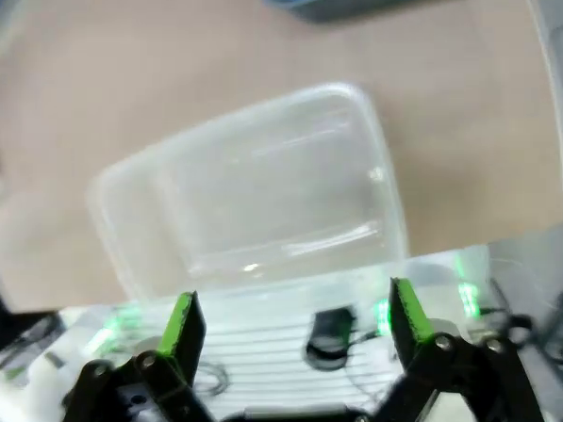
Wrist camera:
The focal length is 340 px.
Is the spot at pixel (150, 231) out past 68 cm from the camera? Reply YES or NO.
NO
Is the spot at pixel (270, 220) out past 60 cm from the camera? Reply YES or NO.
NO
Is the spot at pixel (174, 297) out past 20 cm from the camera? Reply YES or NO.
YES
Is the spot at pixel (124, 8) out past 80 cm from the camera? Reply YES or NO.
NO
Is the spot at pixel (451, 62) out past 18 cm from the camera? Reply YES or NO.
YES
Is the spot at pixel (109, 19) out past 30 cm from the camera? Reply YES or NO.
YES
